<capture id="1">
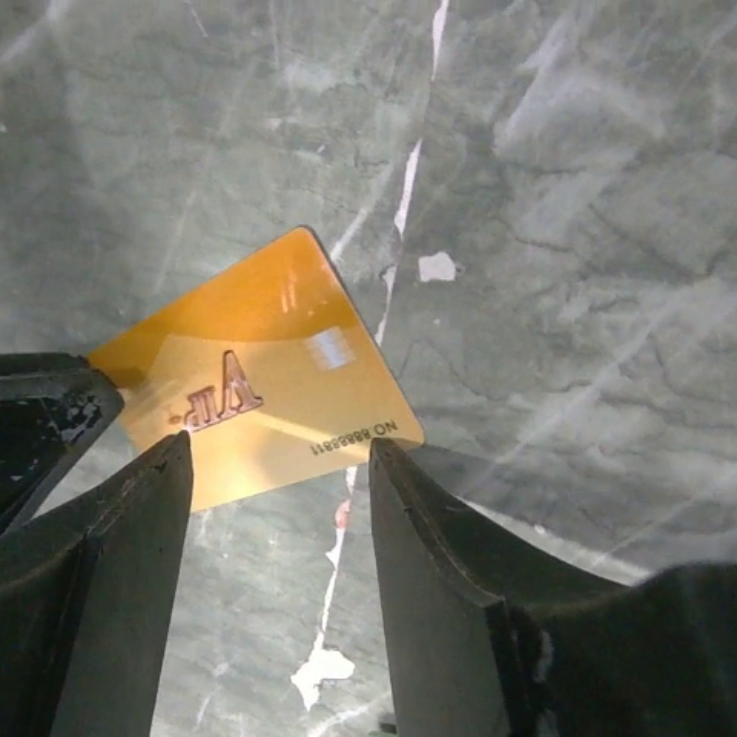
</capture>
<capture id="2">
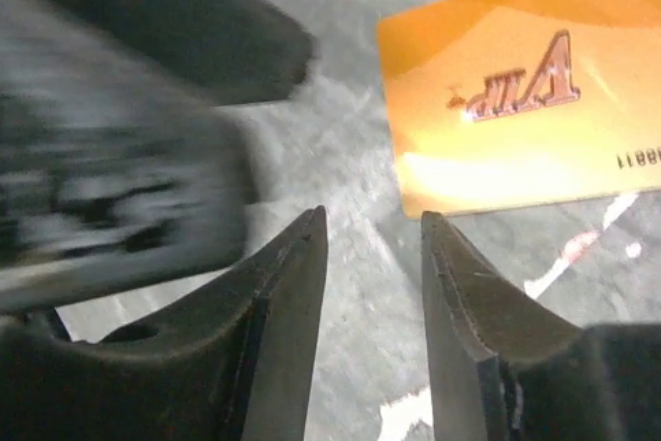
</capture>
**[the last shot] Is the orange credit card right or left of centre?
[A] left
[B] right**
[B] right

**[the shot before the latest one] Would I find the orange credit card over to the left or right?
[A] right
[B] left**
[B] left

